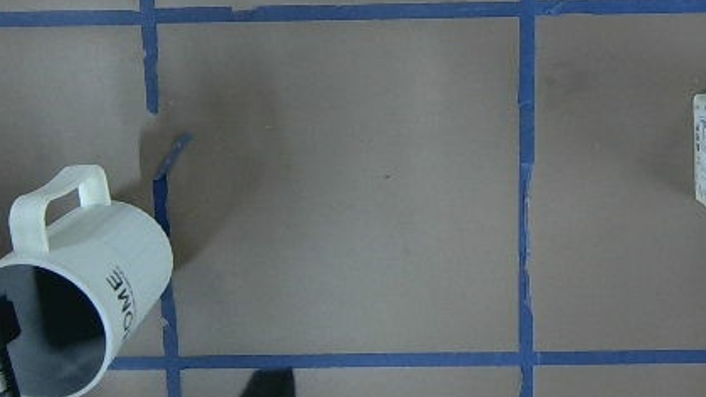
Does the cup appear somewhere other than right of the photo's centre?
yes
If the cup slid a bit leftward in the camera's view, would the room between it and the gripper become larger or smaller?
larger
